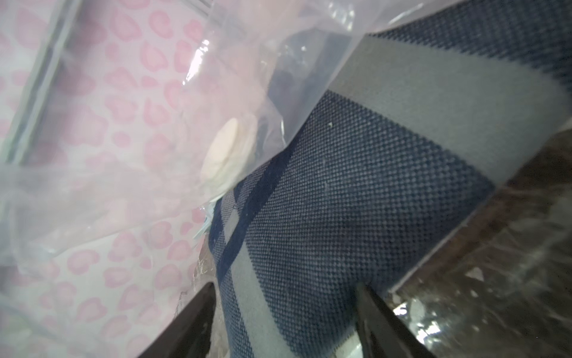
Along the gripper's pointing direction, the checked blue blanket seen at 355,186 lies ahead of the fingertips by 2.2 centimeters.
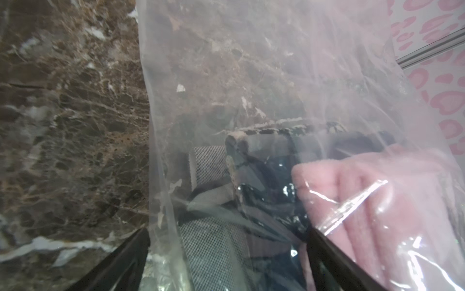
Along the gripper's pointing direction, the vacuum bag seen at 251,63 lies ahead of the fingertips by 20.3 centimeters.
